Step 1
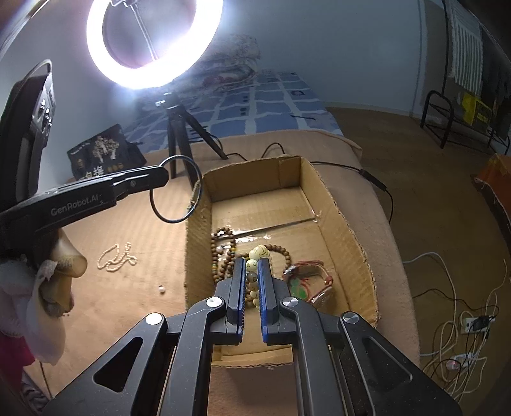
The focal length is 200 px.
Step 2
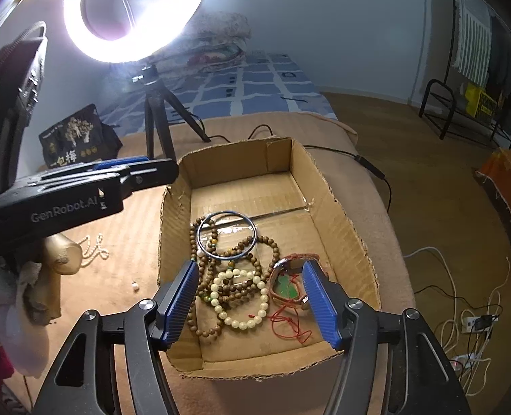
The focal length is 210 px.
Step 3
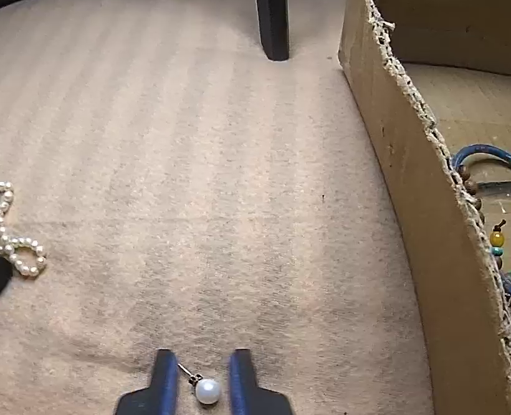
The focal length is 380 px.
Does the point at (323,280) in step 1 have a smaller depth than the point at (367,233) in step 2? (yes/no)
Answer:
yes
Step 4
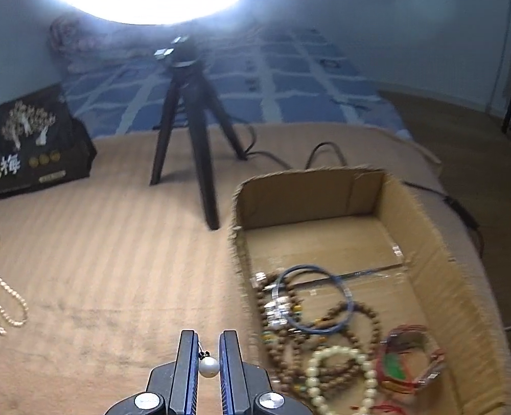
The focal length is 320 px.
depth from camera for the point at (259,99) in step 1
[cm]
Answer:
approximately 71.2 centimetres
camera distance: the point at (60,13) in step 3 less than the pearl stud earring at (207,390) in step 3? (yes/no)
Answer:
no
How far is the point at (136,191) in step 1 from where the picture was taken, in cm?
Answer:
approximately 13.8 centimetres
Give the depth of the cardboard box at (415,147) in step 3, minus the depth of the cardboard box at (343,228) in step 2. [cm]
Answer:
-9.5 centimetres
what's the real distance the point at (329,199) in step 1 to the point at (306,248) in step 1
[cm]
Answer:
approximately 7.1 centimetres
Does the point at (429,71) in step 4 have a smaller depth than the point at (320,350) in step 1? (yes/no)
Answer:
no
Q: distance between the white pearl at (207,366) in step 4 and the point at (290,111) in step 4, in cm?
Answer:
approximately 53.0 centimetres
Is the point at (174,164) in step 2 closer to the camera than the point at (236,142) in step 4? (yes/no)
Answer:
yes
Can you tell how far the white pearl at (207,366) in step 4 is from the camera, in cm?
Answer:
approximately 10.3 centimetres
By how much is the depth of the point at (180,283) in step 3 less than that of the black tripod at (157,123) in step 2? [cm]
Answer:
14.6 centimetres
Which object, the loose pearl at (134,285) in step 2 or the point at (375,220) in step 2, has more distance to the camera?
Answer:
the point at (375,220) in step 2
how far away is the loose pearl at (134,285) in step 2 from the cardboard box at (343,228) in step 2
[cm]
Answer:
approximately 24.7 centimetres
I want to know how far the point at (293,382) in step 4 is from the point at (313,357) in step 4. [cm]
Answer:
approximately 2.5 centimetres
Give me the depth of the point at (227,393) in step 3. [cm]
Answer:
approximately 11.0 centimetres
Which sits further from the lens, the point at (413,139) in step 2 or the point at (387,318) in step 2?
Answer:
the point at (413,139) in step 2
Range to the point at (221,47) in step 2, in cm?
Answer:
approximately 74.9 centimetres
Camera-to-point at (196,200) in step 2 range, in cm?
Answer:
approximately 28.6 centimetres
